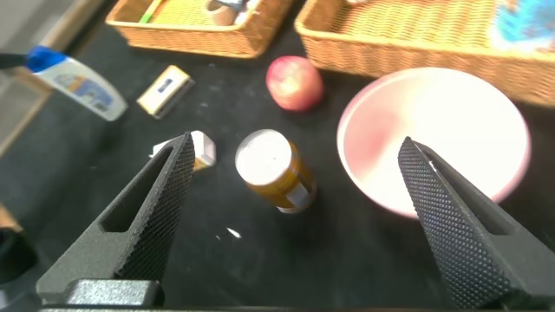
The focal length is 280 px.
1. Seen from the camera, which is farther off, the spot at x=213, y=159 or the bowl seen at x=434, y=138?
the spot at x=213, y=159
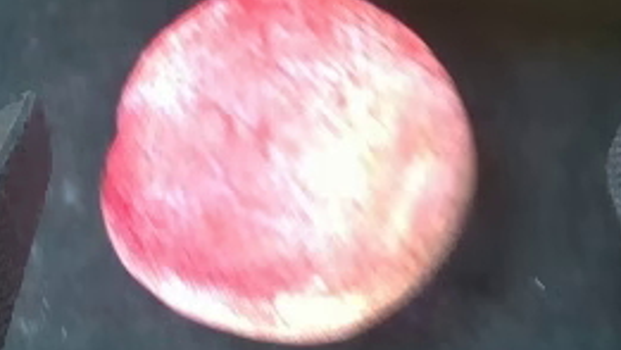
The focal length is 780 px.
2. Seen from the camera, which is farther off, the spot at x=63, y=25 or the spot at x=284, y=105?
the spot at x=63, y=25
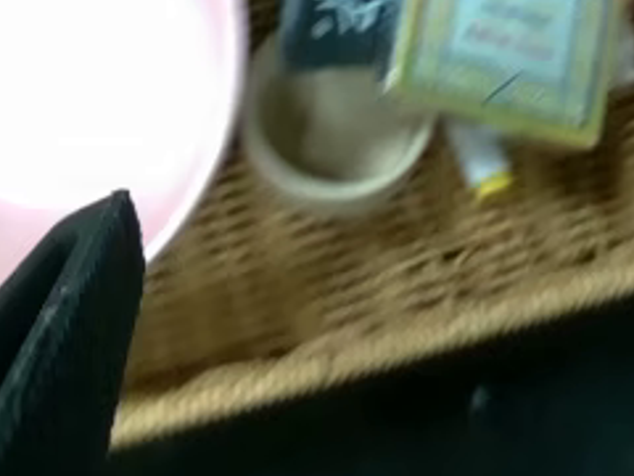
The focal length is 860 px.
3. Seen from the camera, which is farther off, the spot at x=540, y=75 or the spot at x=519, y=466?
the spot at x=519, y=466
